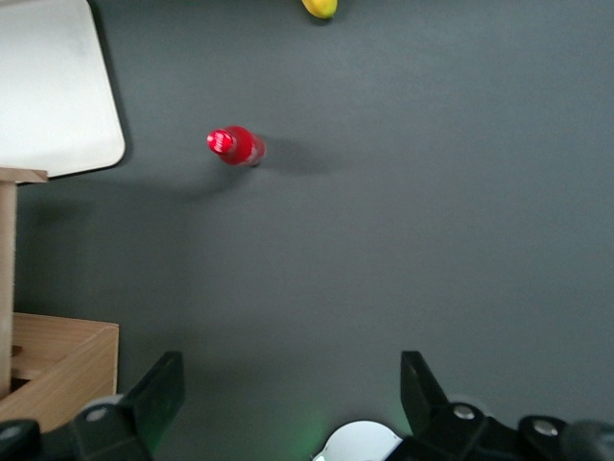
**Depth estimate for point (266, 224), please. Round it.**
Its depth is about 62 cm.

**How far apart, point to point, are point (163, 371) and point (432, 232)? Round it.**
My estimate is 56 cm.

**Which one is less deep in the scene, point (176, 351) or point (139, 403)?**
Point (139, 403) sits closer.

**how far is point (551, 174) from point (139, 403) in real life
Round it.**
Approximately 69 cm.

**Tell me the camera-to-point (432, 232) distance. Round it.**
Estimated at 63 cm.

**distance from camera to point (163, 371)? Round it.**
Roughly 13 cm.

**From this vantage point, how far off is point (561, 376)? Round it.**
67 cm, roughly.

